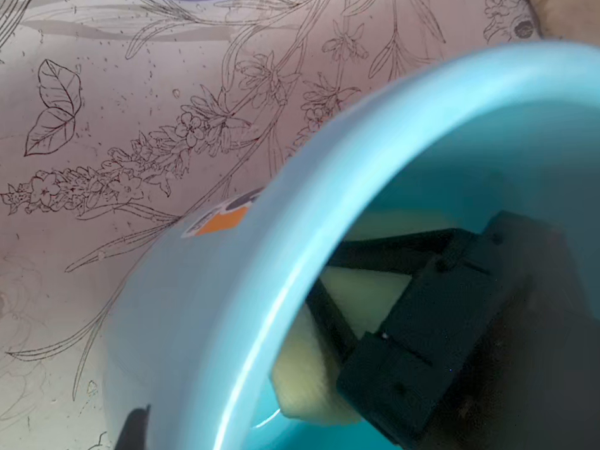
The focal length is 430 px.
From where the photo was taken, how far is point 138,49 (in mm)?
281

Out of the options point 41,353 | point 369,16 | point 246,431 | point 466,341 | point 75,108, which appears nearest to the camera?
point 246,431

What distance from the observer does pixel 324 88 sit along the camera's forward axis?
0.346 meters

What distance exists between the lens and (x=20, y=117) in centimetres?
23.9

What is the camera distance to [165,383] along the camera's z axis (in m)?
0.070

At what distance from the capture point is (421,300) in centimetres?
14.0

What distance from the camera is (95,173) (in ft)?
0.845

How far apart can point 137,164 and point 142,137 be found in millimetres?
19

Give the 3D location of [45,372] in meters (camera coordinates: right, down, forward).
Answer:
(-0.151, 0.084, 0.231)

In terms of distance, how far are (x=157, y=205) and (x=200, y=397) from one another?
227mm

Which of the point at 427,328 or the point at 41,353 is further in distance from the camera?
the point at 41,353

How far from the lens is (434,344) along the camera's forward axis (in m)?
0.134

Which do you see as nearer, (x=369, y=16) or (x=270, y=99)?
(x=270, y=99)

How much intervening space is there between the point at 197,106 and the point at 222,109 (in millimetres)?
19

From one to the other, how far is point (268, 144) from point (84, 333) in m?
0.178

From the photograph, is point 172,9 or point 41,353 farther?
point 172,9

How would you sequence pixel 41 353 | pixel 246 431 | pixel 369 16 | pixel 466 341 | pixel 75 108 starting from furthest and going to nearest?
pixel 369 16
pixel 75 108
pixel 41 353
pixel 466 341
pixel 246 431

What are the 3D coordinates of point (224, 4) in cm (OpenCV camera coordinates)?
(-5.8, -16.0, 31.8)

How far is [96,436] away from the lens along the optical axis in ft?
0.789

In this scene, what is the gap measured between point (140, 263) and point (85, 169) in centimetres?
6.9

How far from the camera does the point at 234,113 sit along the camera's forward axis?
309 mm

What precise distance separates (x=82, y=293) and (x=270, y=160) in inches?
6.24

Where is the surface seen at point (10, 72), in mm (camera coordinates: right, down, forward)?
(-190, -95, 239)
